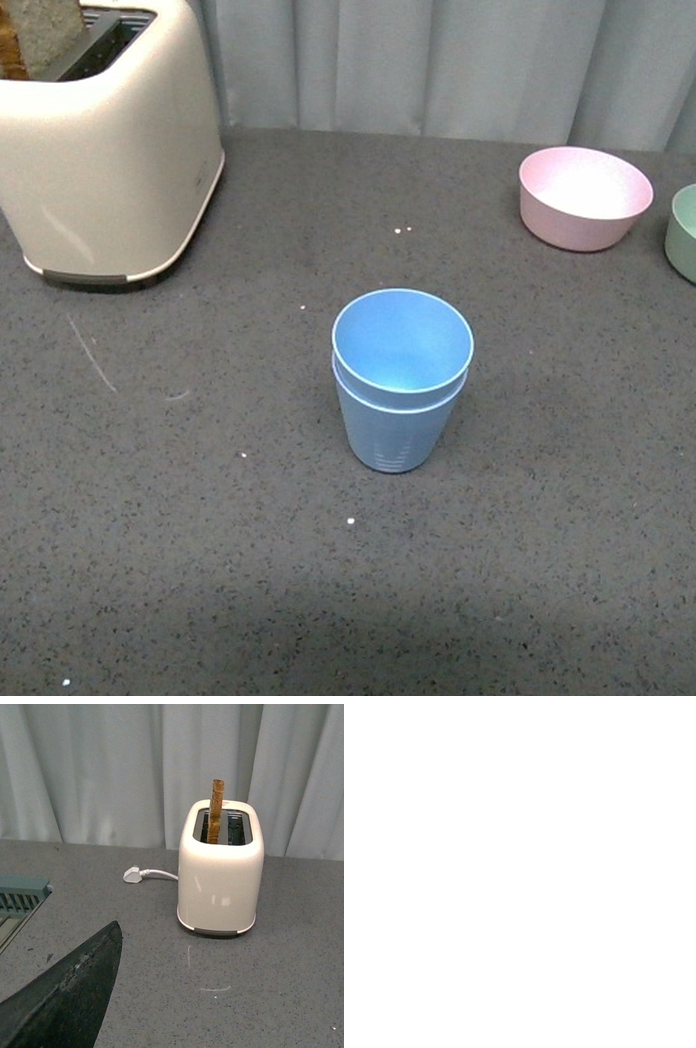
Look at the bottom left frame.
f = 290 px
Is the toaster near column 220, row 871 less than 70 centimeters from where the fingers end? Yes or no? Yes.
